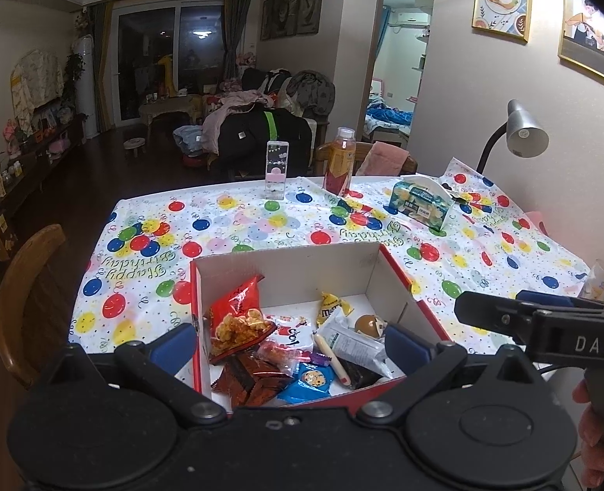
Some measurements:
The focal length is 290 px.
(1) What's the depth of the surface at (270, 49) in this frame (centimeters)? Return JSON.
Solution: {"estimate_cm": 333.1}
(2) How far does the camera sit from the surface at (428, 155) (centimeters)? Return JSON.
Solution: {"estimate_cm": 133.0}
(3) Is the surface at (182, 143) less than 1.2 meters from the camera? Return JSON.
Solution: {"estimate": false}
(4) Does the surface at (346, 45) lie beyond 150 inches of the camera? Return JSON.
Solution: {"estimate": false}
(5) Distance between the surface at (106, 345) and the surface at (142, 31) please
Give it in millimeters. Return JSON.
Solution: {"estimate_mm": 5112}
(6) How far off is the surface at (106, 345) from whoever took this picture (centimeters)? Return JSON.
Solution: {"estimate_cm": 33.2}
